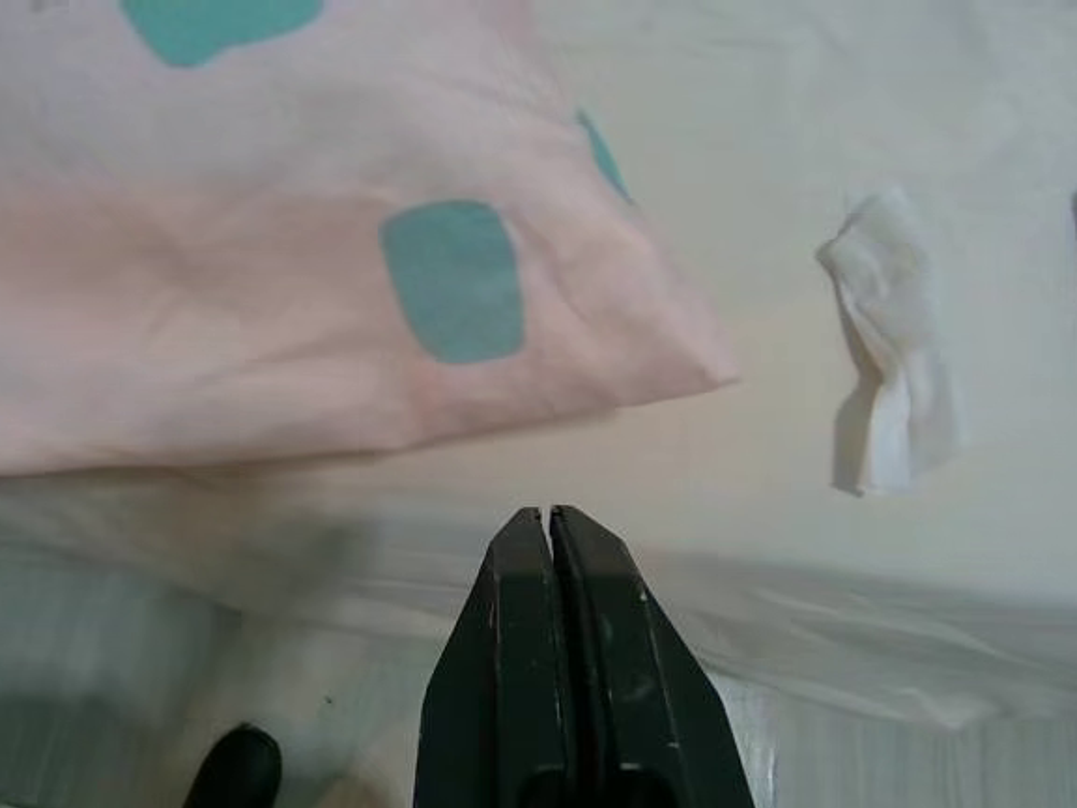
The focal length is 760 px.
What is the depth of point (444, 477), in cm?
29.3
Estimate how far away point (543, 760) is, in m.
0.067
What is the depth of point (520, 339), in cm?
22.3
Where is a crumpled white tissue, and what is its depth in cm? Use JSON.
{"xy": [892, 346], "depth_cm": 29.4}
